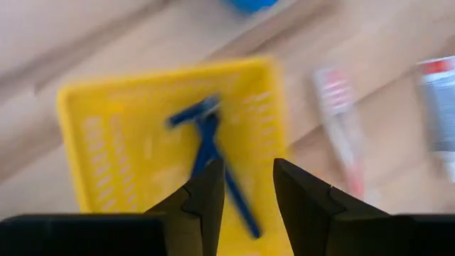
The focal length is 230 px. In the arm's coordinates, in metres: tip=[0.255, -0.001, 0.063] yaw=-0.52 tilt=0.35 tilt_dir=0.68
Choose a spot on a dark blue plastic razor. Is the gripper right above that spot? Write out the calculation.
Dark blue plastic razor: pixel (212, 150)
Spot straight below the gripper: (231, 153)
Error right in the image ~ -0.015 m
Error up in the image ~ 0.003 m
Image right, in the arm's axes = (cos(yaw), sin(yaw)) = (cos(-0.52), sin(-0.52)) = (0.868, -0.497)
Image up, in the arm's axes = (-sin(yaw), cos(yaw)) = (0.497, 0.868)
Move = error right * image right + error up * image up = -0.015 * (0.868, -0.497) + 0.003 * (0.497, 0.868) = (-0.012, 0.010) m
New position = tip + move = (0.255, -0.001) + (-0.012, 0.010) = (0.243, 0.009) m
Length of the move = sqrt((-0.012)**2 + 0.010**2) = 0.016 m
Lined up (within 0.02 m)? 0.016 < 0.02, so yes
